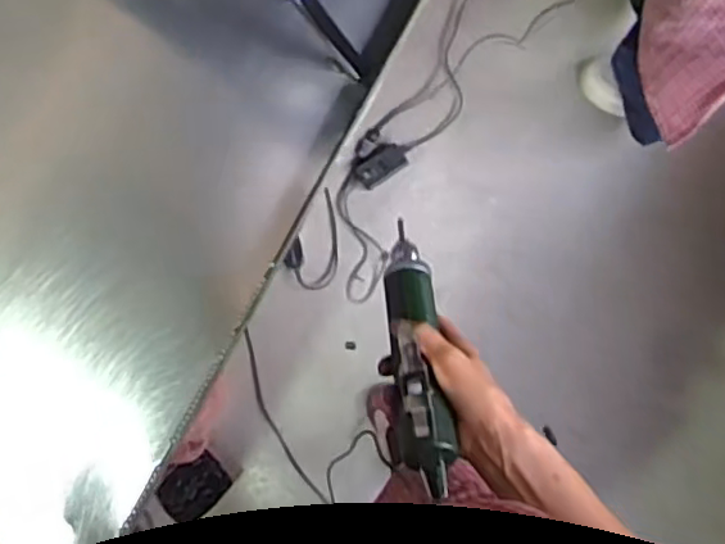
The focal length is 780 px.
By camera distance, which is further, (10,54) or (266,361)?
(266,361)

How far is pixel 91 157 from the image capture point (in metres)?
1.089

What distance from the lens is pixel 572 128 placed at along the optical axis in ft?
5.097

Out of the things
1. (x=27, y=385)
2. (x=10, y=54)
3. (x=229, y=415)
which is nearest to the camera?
(x=10, y=54)

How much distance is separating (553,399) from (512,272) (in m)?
0.283

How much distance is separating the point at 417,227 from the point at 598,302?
1.349 ft

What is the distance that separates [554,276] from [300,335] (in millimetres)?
530

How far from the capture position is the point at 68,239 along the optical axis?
111.4 cm

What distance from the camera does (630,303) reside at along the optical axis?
161.9 cm

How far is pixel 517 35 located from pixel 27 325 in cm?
102.4

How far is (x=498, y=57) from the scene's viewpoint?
152.9 cm

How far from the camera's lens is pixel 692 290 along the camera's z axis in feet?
5.439

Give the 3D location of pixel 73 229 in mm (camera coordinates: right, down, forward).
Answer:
(-410, -61, 1113)

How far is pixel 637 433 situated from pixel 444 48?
0.886 m

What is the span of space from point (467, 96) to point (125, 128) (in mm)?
717

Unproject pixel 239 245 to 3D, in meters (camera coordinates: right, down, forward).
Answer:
(-0.167, -0.036, 1.063)

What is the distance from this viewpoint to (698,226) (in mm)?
1646

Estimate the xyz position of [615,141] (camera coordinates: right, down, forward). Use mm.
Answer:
(499, -257, 1539)

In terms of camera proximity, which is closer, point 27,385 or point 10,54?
point 10,54

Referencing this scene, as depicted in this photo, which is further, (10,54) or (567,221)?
(567,221)

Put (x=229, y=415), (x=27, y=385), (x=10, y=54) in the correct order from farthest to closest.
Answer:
(x=229, y=415)
(x=27, y=385)
(x=10, y=54)

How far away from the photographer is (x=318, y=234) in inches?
60.07

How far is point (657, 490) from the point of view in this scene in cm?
164.8
